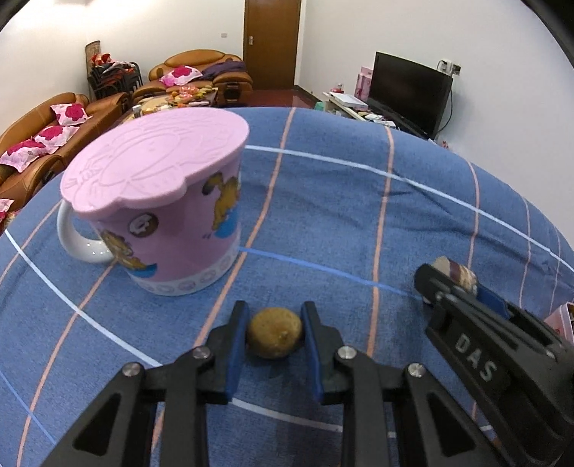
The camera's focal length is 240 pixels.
Query: Give me the depth of the pink lid located at 156,157.
a: 3 in b: 2 in c: 1 in
Result: a
Query: Report the point-to-point distance between the pink lid located at 156,157 and the brown kiwi located at 275,333.
a: 2 in b: 4 in c: 7 in
Result: b
Query: Say the depth of the cylinder located at 457,273.
a: 9 in b: 5 in c: 32 in d: 17 in
Result: b
Query: Which of the brown kiwi located at 275,333 and the blue striped cloth located at 358,203 is at the front, depth-wise?
a: the blue striped cloth b: the brown kiwi
Result: b
Query: Who is nearer to the camera, point 257,250 or point 315,93?
a: point 315,93 b: point 257,250
Result: b
